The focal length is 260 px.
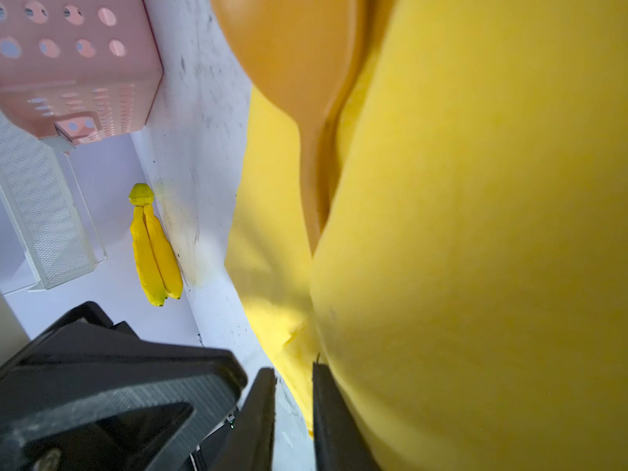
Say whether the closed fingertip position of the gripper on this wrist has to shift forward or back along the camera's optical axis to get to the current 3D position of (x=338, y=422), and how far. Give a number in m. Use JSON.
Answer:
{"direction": "back", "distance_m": 0.026}

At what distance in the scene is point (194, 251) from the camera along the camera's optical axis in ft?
0.925

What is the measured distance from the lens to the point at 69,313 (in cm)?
12.6

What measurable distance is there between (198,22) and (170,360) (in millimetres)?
119

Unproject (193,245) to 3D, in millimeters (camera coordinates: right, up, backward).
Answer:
(-131, -10, -275)

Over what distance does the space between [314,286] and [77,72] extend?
0.543 ft

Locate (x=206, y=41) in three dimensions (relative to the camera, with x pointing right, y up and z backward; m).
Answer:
(-0.042, 0.071, -0.098)

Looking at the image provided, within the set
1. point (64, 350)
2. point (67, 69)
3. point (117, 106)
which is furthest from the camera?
point (117, 106)

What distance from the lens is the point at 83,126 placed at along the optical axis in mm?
197

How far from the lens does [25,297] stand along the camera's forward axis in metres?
0.460

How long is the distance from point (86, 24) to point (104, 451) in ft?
0.619

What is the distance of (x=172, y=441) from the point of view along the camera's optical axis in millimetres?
87

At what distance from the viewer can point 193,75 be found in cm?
12.0

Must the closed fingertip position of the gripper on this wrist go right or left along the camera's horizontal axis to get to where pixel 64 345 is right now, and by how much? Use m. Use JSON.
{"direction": "left", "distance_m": 0.085}

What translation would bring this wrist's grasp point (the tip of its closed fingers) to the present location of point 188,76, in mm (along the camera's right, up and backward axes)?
(-54, 123, -31)

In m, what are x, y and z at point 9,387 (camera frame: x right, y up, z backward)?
(-0.099, -0.047, -0.078)

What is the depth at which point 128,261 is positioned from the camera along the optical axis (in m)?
0.553

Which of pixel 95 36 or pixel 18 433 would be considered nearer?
pixel 18 433

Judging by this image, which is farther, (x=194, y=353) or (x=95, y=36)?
(x=95, y=36)

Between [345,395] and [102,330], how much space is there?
9.7 cm

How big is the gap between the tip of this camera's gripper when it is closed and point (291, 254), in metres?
0.042

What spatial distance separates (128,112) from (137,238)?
0.347 m

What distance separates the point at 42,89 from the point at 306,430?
224mm

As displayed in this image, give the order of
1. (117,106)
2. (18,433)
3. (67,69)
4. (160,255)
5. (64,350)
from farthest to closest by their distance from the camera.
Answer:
1. (160,255)
2. (117,106)
3. (67,69)
4. (64,350)
5. (18,433)

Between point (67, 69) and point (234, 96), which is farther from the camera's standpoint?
point (67, 69)

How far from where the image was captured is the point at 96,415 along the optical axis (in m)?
0.076

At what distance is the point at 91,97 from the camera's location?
0.152m
